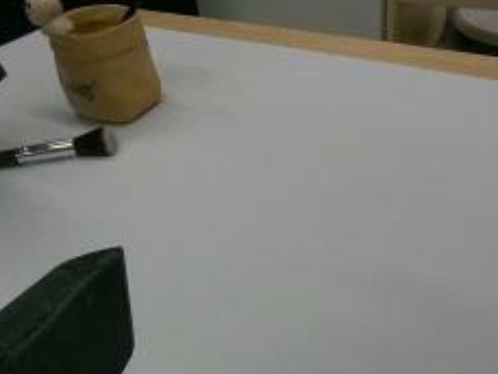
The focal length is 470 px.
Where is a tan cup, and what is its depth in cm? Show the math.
Pixel: (107, 72)
Endpoints: (86, 8), (122, 122)
Size in the image = √((122 − 86)² + (122 − 8)²) = 120 px
Actual size ≈ 10.3 cm
Distance from the camera = focal length × actual size / size in the image = 470 × 10.3 / 120 = 40.3 cm
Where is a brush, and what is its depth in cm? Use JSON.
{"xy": [94, 144], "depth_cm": 36.2}
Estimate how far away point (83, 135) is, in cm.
36.6
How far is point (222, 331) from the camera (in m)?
0.238
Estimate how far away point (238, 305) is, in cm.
25.0
